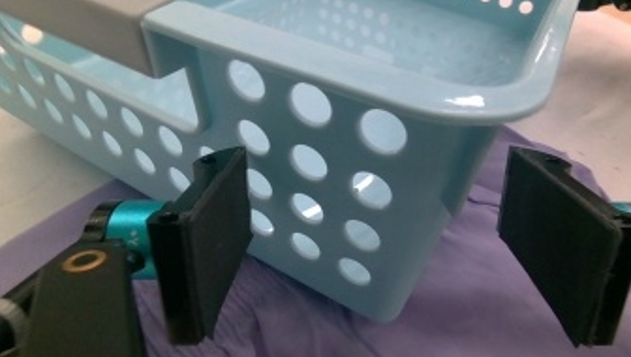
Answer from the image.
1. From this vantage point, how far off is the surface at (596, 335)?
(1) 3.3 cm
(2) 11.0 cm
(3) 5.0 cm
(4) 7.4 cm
4
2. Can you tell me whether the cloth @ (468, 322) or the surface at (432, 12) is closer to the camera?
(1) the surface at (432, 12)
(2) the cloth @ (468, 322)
2
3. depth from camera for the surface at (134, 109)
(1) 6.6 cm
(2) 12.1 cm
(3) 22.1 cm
2
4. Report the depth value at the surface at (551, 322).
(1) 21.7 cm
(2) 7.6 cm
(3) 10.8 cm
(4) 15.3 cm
4
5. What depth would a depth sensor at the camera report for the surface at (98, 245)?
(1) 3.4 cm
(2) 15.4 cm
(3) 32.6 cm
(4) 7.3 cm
4
